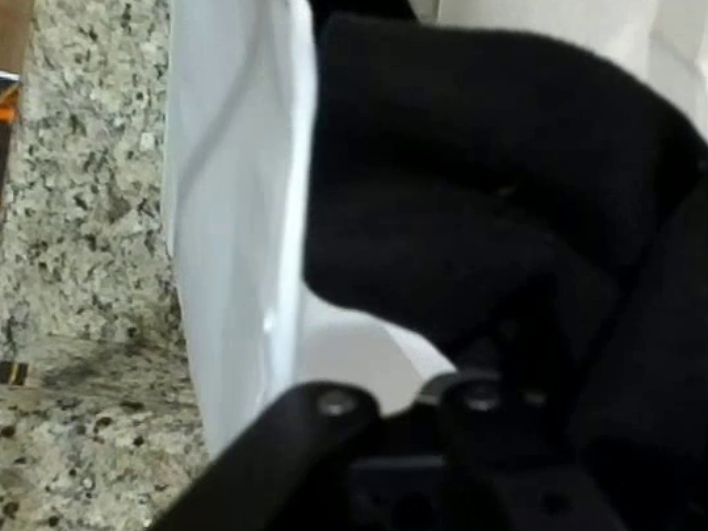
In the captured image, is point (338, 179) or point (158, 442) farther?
point (158, 442)

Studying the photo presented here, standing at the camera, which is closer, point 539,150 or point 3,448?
point 539,150

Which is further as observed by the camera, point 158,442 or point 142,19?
point 142,19

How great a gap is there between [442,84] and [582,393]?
5.4 centimetres

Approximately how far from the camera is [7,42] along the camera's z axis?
1289 mm

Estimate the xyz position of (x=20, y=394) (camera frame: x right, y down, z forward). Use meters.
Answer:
(-0.157, 0.061, 0.471)

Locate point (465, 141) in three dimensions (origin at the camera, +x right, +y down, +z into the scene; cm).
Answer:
(1.7, -1.9, 14.8)

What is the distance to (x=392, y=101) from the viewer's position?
149 millimetres

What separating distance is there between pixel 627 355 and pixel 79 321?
1.578ft

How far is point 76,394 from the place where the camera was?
48.6cm

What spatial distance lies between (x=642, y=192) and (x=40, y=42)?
435 millimetres

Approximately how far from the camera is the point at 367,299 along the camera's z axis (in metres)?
0.15

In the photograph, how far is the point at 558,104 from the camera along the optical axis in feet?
0.48

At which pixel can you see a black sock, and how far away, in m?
[498,147], 0.147 m

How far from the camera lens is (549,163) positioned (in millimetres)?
146

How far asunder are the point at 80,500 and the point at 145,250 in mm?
147

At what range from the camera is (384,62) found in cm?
14.9

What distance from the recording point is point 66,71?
520 mm
